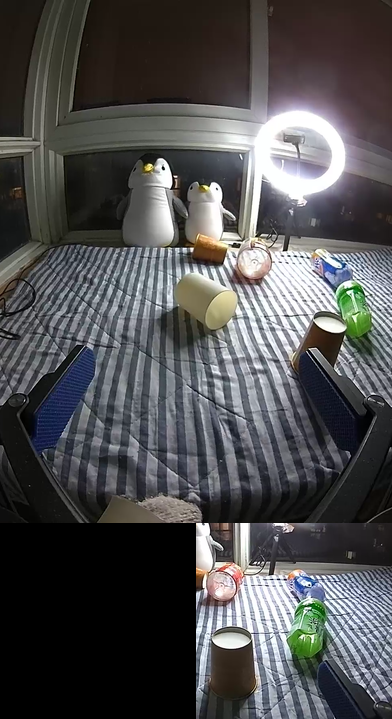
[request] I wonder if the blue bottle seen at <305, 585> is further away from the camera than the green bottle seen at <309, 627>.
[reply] Yes.
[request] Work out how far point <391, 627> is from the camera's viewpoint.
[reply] 50.9 centimeters.
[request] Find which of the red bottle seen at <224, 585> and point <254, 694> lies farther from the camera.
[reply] The red bottle seen at <224, 585>.
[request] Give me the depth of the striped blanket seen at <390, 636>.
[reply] 47.6 centimeters.
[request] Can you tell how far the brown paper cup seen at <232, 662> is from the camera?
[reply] 26.3 centimeters.
